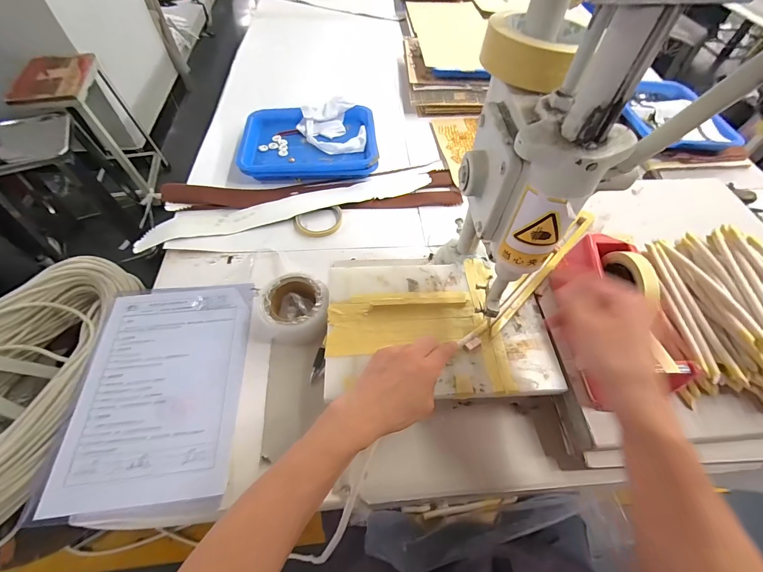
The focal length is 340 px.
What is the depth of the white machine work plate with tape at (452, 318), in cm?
47.2
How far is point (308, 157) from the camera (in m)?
0.73
